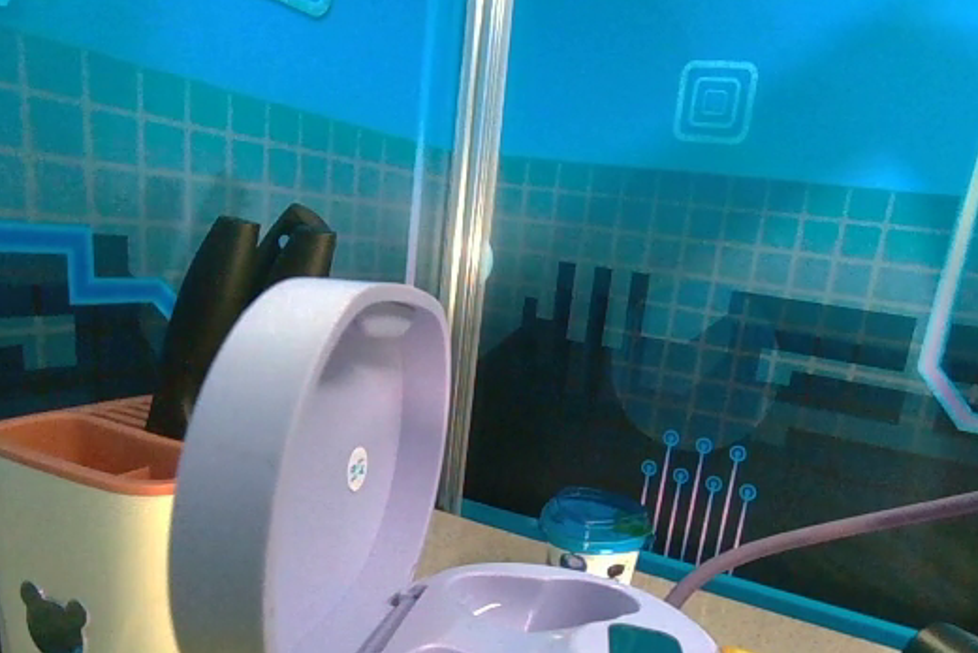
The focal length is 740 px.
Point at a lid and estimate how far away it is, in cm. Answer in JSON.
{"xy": [328, 341], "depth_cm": 5.9}
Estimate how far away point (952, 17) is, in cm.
62.9
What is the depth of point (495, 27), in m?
0.782
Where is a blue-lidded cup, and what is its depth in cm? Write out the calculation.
Location: (595, 529)
Opposite edges: (541, 519), (643, 544)
Apparent size = √((643 - 541)² + (544 - 519)²) = 105 px
Physical size ≈ 8.5 cm
Depth = focal length · physical size / apparent size = 740 · 8.5 / 105 = 59.9 cm
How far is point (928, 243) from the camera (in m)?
0.667
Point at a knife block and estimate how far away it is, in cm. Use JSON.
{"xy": [76, 482], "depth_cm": 31.6}
